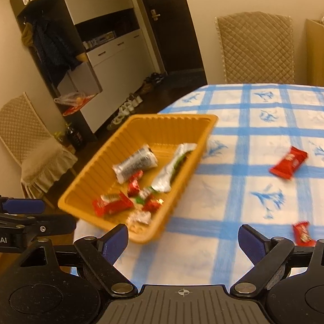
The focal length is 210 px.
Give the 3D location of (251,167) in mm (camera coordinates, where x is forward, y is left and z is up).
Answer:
(349, -157, -9)

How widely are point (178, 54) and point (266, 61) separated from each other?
2260 millimetres

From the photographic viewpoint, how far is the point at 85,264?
7.1cm

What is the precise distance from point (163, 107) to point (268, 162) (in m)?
2.13

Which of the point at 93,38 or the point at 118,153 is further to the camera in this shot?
the point at 93,38

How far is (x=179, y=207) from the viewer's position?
339mm

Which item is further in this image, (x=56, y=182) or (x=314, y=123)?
(x=56, y=182)

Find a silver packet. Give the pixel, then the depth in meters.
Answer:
[168,174], 0.375 meters

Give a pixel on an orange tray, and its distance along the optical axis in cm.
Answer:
[178,120], 42.9 cm

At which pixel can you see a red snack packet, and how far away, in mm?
(289, 163), 296 mm

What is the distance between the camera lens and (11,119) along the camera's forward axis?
4.902ft

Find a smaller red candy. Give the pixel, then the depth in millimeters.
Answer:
[302,233], 216 millimeters

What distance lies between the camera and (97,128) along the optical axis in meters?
2.24

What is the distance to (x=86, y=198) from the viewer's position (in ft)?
1.26

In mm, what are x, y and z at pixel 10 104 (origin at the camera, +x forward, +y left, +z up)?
(1449, 1354, 526)

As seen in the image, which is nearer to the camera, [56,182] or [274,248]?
[274,248]

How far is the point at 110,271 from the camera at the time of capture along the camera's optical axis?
0.07m

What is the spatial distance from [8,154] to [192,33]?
8.941 ft

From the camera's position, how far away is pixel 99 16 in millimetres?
1998

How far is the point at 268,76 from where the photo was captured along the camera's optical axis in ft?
3.40

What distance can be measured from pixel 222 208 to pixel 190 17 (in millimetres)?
3009
